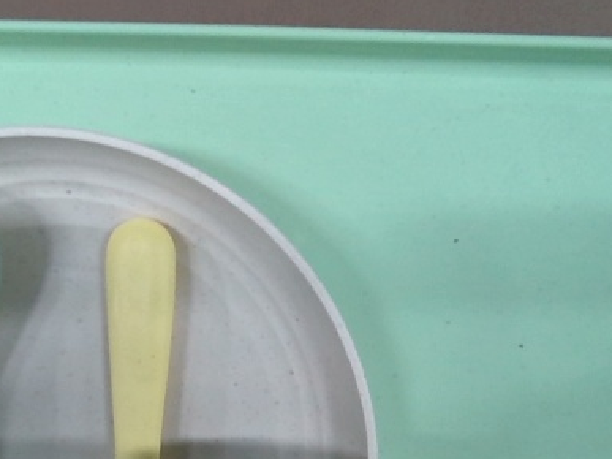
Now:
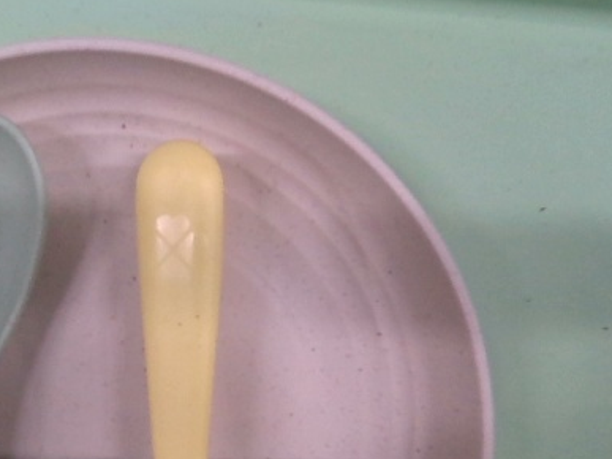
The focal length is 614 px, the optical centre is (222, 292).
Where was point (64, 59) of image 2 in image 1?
[16, 137]
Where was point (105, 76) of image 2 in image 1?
[53, 148]
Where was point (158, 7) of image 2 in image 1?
[102, 81]
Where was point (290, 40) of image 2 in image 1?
[218, 104]
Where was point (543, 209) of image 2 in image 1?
[456, 243]
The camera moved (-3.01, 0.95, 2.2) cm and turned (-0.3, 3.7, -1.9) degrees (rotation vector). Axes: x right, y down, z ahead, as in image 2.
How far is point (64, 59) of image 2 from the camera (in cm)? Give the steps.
Same point in image 1: (16, 137)
Lens distortion: small
Without the rotation = (16, 137) rotated by (0.3, -3.7, 1.9) degrees = (-24, 122)
Parallax in x = -24 - 64 = -88 px
Pixels from centre = -24 - 222 = -246 px
Depth = (focal length * move right - pixels from centre * move ahead) / parallax = (614 * (-3.01) - (-246) * 2.2) / (-88) = (-1848.14 - (-541.2)) / (-88) = -1306.94 / (-88) = 14.9 cm
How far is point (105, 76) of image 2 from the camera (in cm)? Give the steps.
Same point in image 1: (53, 148)
Lens distortion: small
Without the rotation = (53, 148) rotated by (0.3, -3.7, 1.9) degrees = (14, 135)
Parallax in x = 14 - 105 = -91 px
Pixels from centre = 14 - 222 = -208 px
Depth = (focal length * move right - pixels from centre * move ahead) / parallax = (614 * (-3.01) - (-208) * 2.2) / (-91) = (-1848.14 - (-457.6)) / (-91) = -1390.54 / (-91) = 15.3 cm
